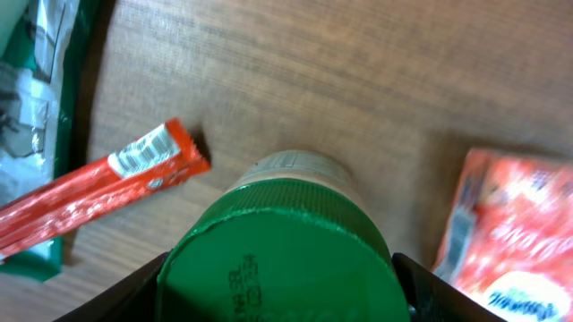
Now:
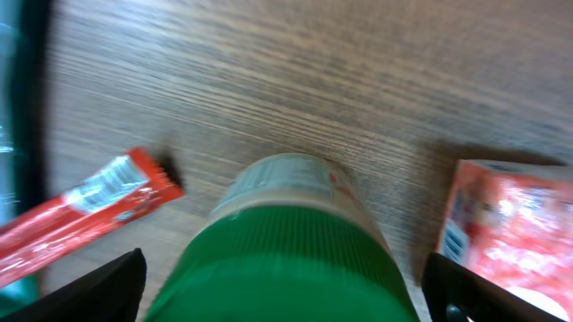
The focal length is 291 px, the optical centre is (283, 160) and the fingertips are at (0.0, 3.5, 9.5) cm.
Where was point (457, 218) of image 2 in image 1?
[465, 201]
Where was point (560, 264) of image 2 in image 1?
[560, 247]
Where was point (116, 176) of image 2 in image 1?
[152, 144]
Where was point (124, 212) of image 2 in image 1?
[154, 180]
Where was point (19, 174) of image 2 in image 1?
[61, 139]
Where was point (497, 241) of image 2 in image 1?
[501, 221]
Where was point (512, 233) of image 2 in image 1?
[515, 213]
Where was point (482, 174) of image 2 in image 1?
[489, 158]
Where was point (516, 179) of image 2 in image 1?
[520, 162]
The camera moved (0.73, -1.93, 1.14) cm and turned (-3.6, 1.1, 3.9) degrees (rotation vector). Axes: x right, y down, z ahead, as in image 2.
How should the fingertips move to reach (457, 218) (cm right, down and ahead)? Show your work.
Match in image 1: (465, 201)
Lens distortion: small
Without the rotation = (465, 201) rotated by (3.6, -1.1, -3.9) degrees = (458, 170)
Parallax in y = 170 - 218 = -48 px
Pixels from centre = 170 - 160 = 10 px
Depth = (focal length * move down - pixels from centre * move ahead) / parallax = (291 * (-1.93) - 10 * 1.14) / (-48) = (-561.63 - 11.4) / (-48) = -573.03 / (-48) = 11.9 cm
Right of the camera = (x - centre x) * depth / focal length = (457 - 283) * 11.9 / 291 = 7.1 cm
Down from the camera = (y - centre y) * depth / focal length = (218 - 160) * 11.9 / 291 = 2.4 cm
From the fingertips = (right, down, depth) - fingertips = (7.1, 2.4, 11.9) - (0.0, 3.5, 9.5) = (7.1, -1.1, 2.4) cm
Would the fingertips close on that exact spot? no
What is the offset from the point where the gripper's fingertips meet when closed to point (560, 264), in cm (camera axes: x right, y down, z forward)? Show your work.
Match in image 1: (560, 247)
Lens distortion: small
Without the rotation = (560, 247) rotated by (3.6, -1.1, -3.9) degrees = (550, 208)
Parallax in y = 208 - 264 = -56 px
Pixels from centre = 208 - 160 = 48 px
Depth = (focal length * move down - pixels from centre * move ahead) / parallax = (291 * (-1.93) - 48 * 1.14) / (-56) = (-561.63 - 54.72) / (-56) = -616.35 / (-56) = 11.0 cm
Right of the camera = (x - centre x) * depth / focal length = (560 - 283) * 11.0 / 291 = 10.5 cm
Down from the camera = (y - centre y) * depth / focal length = (264 - 160) * 11.0 / 291 = 3.9 cm
From the fingertips = (right, down, depth) - fingertips = (10.5, 3.9, 11.0) - (0.0, 3.5, 9.5) = (10.5, 0.4, 1.5) cm
Would the fingertips close on that exact spot? no
